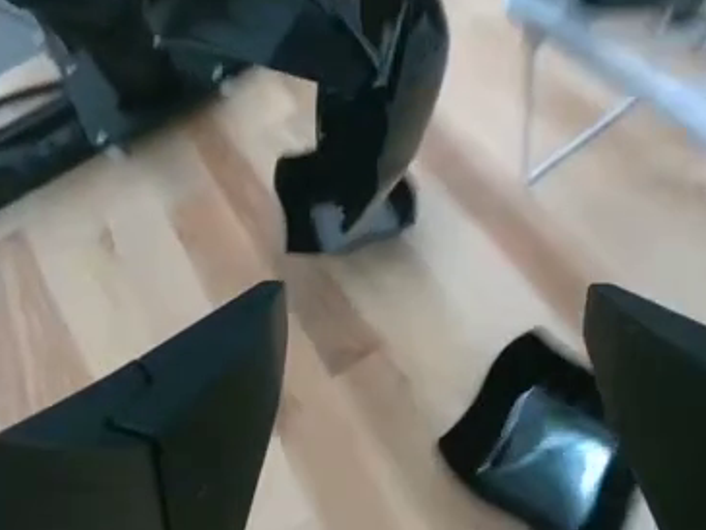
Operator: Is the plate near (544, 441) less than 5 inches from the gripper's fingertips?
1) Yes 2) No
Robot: 2
